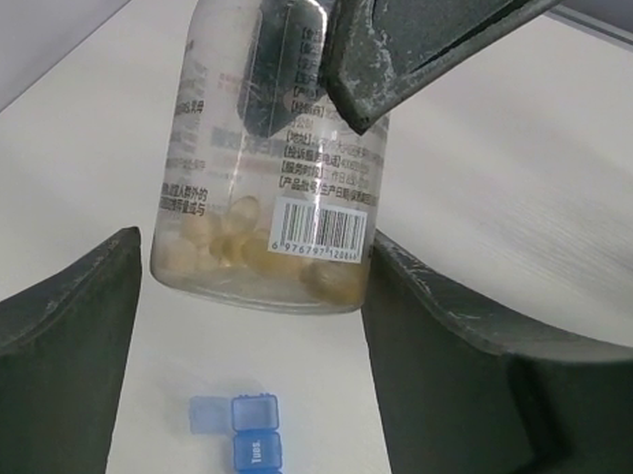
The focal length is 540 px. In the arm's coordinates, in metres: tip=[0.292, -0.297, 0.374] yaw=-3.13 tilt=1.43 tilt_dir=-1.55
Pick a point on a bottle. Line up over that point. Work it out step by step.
Bottle: at (272, 186)
Spot straight below the gripper: (248, 241)
Error right in the picture ~ 0.010 m
Error up in the picture ~ -0.006 m, ignoring height (the point only appears above the landing spot because of the viewpoint)
Picture right, in the arm's axes = (cos(yaw), sin(yaw)) = (cos(-3.13), sin(-3.13)) = (-1.000, -0.012)
Picture up, in the arm's axes = (-sin(yaw), cos(yaw)) = (0.012, -1.000)
Move = error right * picture right + error up * picture up = 0.010 * (-1.000, -0.012) + (-0.006) * (0.012, -1.000) = (-0.010, 0.006) m
Goal = tip + move = (0.292, -0.297) + (-0.010, 0.006) = (0.282, -0.291) m
Length of the move = sqrt((-0.010)**2 + 0.006**2) = 0.012 m
Already lined up (within 0.02 m)? 0.012 < 0.02, so yes
